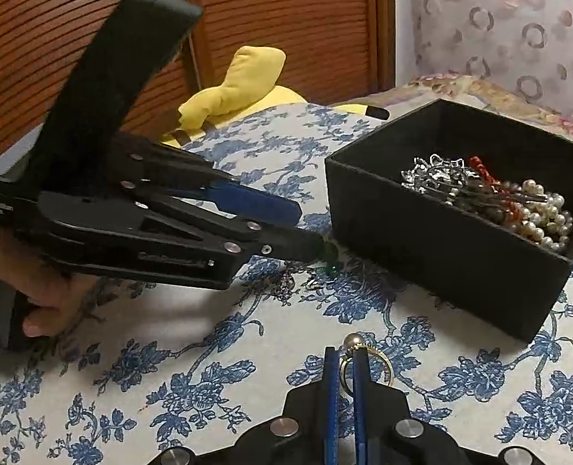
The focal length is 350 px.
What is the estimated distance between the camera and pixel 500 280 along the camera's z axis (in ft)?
0.409

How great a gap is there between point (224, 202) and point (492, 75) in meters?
2.097

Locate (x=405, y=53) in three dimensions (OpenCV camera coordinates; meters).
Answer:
(0.719, -1.198, 1.976)

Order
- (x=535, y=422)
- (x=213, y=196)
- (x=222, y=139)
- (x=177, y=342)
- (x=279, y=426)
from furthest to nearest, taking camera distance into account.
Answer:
(x=222, y=139)
(x=213, y=196)
(x=177, y=342)
(x=535, y=422)
(x=279, y=426)

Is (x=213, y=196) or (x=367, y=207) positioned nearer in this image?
(x=367, y=207)

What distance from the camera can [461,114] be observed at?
0.219 meters

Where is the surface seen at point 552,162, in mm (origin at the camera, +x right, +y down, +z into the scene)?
(172, -53, 178)

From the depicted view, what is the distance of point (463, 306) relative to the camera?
15.1 cm

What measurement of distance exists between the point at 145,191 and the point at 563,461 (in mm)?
212

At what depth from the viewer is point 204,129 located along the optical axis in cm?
63.6

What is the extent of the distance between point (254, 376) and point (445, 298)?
102 millimetres

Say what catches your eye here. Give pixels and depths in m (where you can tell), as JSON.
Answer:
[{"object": "black open box", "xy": [437, 243], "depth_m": 0.145}, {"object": "pearl", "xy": [355, 341]}, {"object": "yellow plush toy", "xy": [234, 84], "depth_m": 0.610}]

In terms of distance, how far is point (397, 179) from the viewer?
227mm

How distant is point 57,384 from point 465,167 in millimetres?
296

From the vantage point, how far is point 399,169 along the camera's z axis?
0.732 feet

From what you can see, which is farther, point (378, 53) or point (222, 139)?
point (378, 53)

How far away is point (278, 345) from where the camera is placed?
6.35 inches

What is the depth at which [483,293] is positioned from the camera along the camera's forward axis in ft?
0.447
